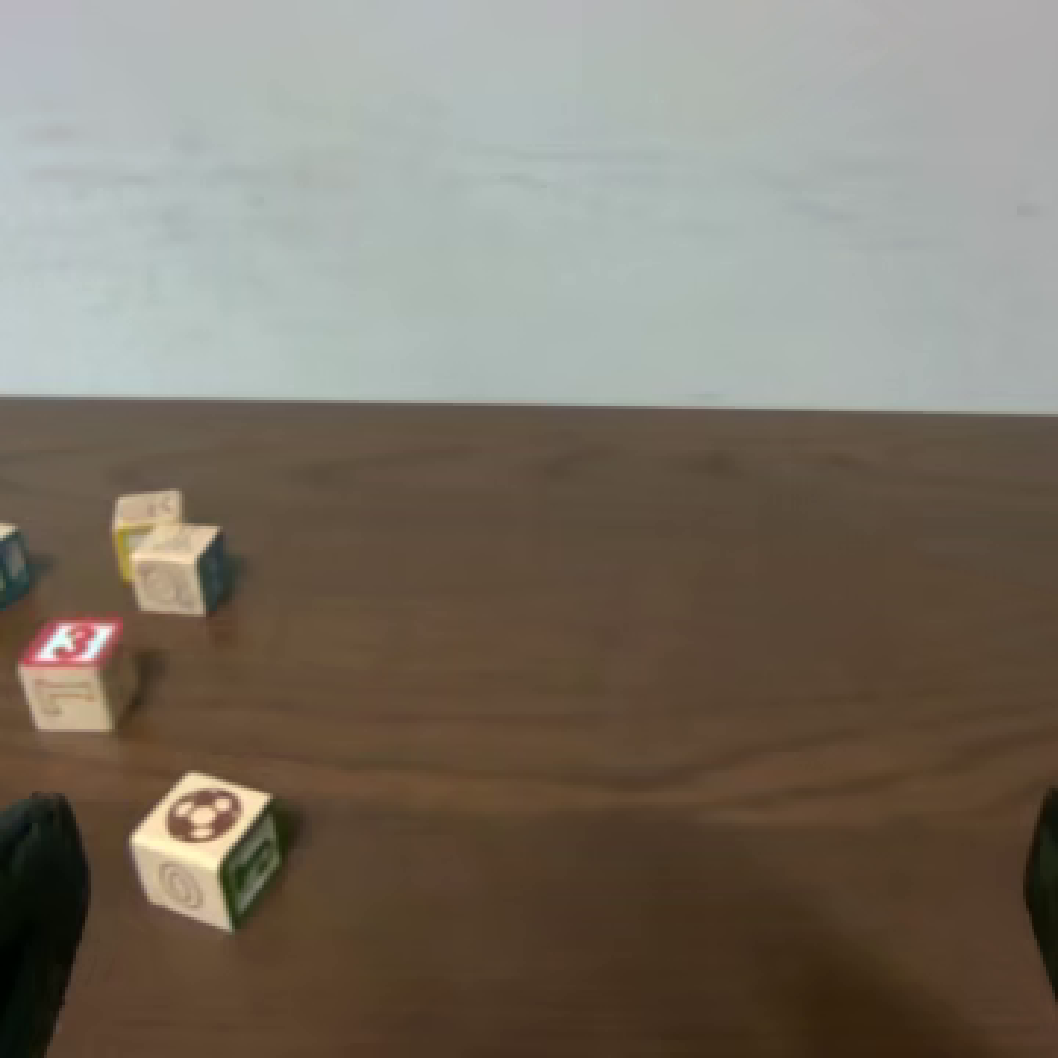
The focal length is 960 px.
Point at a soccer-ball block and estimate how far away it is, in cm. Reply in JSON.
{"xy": [204, 847], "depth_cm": 27.0}
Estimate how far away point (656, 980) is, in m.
0.270
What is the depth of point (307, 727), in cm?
35.8
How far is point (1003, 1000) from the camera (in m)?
0.266
